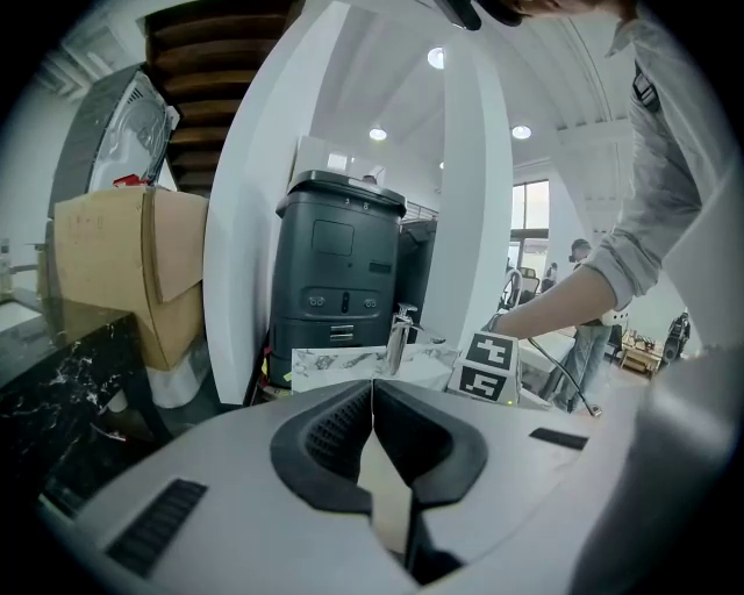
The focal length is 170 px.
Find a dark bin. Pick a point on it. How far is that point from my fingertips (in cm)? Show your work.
Where the fingertips would meet: at (383, 374), depth: about 11.0 cm
Dark bin: at (338, 273), depth: about 70.2 cm
Ahead = object depth - fingertip depth = 70.2 - 11.0 = 59.2 cm
Right of the fingertips: about -14.2 cm
Down from the fingertips: about -13.6 cm
Straight-line distance = sqrt(ahead^2 + right^2 + down^2) = sqrt(59.2^2 + (-14.2)^2 + (-13.6)^2) = 62.4 cm
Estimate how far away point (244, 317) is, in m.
0.675
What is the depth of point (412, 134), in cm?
392.5
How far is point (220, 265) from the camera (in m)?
0.459
